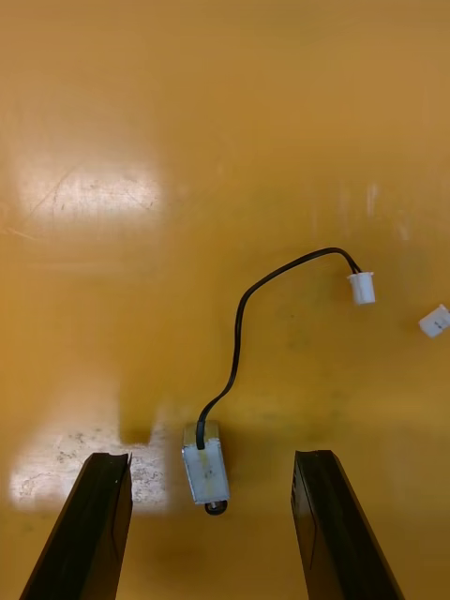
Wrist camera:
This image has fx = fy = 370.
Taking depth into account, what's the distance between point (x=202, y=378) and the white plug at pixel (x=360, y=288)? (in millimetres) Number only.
51

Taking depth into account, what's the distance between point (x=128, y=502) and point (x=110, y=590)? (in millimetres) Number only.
19

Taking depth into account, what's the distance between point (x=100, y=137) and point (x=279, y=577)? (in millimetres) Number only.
150

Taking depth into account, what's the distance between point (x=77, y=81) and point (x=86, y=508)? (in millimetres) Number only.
103

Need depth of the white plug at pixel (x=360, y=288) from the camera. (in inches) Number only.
3.8

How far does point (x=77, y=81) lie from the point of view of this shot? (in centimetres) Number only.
9.4

